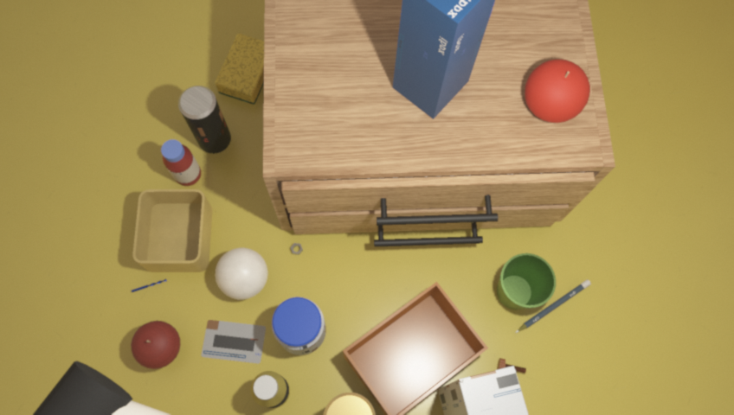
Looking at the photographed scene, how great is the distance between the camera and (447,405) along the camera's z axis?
899 millimetres

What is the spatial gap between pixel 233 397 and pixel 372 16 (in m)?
0.560

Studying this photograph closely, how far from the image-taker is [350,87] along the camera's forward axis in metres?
0.857

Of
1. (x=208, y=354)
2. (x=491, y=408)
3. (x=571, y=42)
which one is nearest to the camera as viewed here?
(x=491, y=408)

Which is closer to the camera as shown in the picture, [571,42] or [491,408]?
[491,408]

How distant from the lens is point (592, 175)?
2.764ft

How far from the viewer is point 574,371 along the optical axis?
97.6 cm

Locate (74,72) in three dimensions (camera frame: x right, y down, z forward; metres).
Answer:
(-0.481, -0.223, 1.113)

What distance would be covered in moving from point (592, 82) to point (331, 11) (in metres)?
0.351

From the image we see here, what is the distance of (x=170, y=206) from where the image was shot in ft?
3.413

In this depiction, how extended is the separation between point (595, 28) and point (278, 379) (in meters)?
0.782

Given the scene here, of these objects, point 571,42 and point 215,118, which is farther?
point 215,118

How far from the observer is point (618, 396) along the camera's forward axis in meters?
0.967

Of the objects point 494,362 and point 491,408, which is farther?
point 494,362

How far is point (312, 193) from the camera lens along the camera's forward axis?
84.4cm

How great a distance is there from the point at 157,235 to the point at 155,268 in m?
0.061

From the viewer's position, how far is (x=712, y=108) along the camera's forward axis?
111.4 centimetres

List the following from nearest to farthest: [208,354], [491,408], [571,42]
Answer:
[491,408] < [571,42] < [208,354]

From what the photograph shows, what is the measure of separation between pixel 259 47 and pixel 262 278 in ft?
1.271

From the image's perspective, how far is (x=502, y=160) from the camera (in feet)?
2.722

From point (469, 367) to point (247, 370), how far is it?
319 millimetres

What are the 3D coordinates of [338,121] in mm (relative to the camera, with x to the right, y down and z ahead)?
(-35, -107, 842)

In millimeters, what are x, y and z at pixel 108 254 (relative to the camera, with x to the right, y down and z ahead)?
(-389, 71, 1018)
